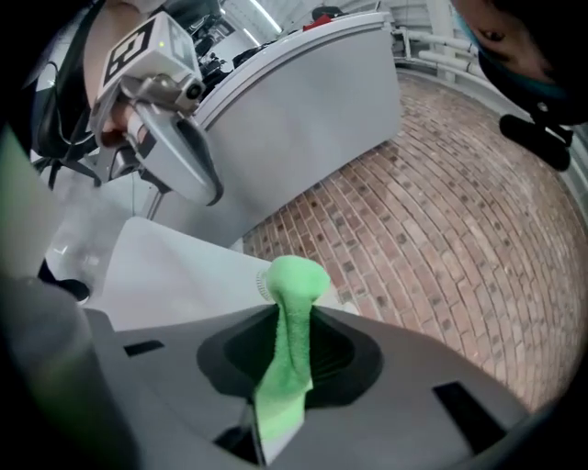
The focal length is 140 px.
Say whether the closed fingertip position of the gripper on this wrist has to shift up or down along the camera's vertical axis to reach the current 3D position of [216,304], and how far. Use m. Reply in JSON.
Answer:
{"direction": "down", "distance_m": 0.064}

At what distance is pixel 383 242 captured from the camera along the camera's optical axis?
1.607 feet

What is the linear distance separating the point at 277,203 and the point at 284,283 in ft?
2.131

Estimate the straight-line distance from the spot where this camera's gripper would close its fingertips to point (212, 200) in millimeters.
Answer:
105

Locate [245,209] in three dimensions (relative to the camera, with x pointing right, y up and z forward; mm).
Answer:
(-255, 127, 678)

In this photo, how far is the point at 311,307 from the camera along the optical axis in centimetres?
9.6

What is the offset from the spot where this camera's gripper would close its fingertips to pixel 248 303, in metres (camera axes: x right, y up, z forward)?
(-0.089, -0.087, 0.149)

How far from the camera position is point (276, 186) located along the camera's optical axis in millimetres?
621

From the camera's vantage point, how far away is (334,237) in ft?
1.987

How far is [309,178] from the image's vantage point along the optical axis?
63.9 cm

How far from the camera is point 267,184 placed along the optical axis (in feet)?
1.943

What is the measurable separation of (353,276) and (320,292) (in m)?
0.470

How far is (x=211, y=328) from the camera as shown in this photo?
0.055 meters

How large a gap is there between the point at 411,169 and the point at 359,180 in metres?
0.258

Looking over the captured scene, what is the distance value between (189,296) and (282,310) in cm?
16.8

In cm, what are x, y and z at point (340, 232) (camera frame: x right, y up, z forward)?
(19.9, 0.9, 59.9)

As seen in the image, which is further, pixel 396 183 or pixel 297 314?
pixel 396 183

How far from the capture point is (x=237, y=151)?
0.425 metres

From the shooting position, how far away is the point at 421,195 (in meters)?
0.453

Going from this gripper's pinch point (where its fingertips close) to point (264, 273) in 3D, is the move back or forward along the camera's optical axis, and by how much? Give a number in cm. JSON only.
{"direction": "forward", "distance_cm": 23.5}

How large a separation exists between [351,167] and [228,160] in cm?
60.0

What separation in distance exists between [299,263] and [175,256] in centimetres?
20.4

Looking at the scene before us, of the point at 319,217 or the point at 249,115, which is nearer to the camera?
the point at 249,115

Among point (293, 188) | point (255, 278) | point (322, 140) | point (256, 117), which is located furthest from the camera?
point (293, 188)

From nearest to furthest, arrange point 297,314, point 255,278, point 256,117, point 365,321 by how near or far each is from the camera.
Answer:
point 365,321 → point 297,314 → point 255,278 → point 256,117

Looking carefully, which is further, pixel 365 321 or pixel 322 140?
pixel 322 140

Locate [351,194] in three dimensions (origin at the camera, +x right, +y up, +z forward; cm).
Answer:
(26.9, 19.6, 62.8)
